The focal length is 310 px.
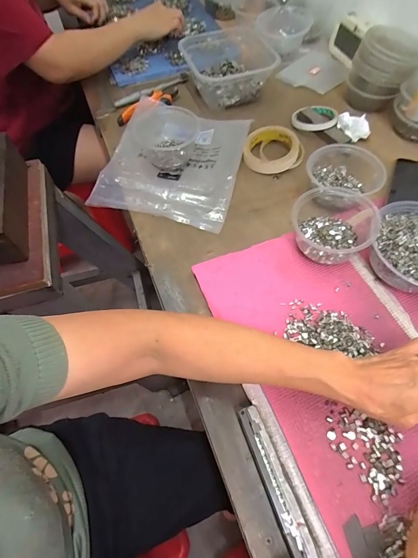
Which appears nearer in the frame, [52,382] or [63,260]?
[52,382]

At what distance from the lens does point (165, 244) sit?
0.491m

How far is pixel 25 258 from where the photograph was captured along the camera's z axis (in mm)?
519

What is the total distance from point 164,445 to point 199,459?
0.065 metres

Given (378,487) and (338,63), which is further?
(338,63)

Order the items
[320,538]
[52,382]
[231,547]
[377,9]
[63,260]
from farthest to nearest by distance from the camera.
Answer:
[63,260]
[231,547]
[377,9]
[320,538]
[52,382]

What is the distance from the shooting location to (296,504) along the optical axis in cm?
30.6

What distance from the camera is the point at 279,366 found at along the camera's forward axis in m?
0.318

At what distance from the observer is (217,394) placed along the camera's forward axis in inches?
15.13

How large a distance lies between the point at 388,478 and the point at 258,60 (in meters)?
0.811

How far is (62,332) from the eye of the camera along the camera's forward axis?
256mm

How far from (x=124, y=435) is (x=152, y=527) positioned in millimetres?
141

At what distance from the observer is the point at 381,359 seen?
13.38 inches

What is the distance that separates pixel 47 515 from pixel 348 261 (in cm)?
44.6

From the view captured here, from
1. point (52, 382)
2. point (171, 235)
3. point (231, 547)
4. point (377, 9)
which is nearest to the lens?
point (52, 382)

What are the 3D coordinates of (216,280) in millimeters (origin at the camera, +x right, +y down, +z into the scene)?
(11, 2, 446)

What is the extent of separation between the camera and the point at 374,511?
31.5cm

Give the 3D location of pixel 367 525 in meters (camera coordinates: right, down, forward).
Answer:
(0.157, 0.245, 0.310)

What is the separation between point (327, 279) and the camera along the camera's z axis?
0.446m

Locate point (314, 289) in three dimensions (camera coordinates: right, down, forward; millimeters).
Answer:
(148, 14, 438)

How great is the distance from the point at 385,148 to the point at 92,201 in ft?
1.796

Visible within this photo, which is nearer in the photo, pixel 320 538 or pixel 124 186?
pixel 320 538
